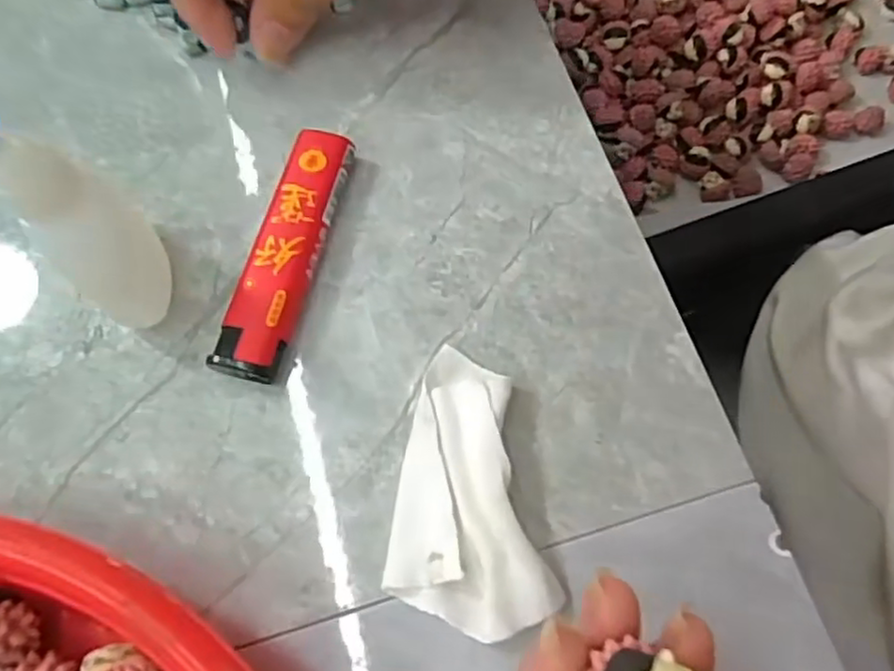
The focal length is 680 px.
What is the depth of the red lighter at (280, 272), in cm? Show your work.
Edge pixels: (337, 134), (240, 378)
True size ~ 7.7 cm
Size in the image = sqrt((337 - 240)**2 + (378 - 134)**2) = 263 px
Distance from the camera = focal length * true size / size in the image = 680 * 7.7 / 263 = 19.9 cm
